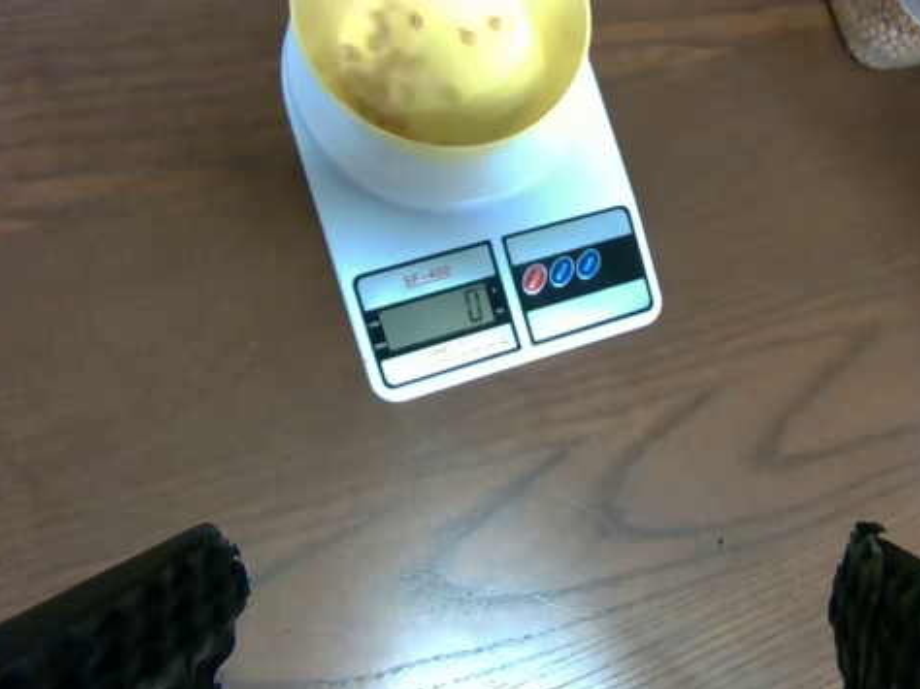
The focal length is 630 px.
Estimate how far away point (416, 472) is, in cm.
31.2
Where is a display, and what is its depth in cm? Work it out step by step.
Pixel: (451, 311)
Opposite edges: (385, 331), (489, 302)
Apparent size = √((489 - 385)² + (331 - 302)²) = 108 px
Physical size ≈ 5.2 cm
Depth = focal length · physical size / apparent size = 630 · 5.2 / 108 = 30.3 cm
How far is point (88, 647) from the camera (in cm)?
6.7
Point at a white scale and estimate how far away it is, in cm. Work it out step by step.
Pixel: (493, 261)
Opposite edges: (322, 223), (612, 135)
Apparent size = √((612 - 322)² + (223 - 135)²) = 303 px
Physical size ≈ 15.0 cm
Depth = focal length · physical size / apparent size = 630 · 15.0 / 303 = 31.2 cm
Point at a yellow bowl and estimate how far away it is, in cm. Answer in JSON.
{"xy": [451, 70], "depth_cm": 29.0}
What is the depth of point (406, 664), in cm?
30.2
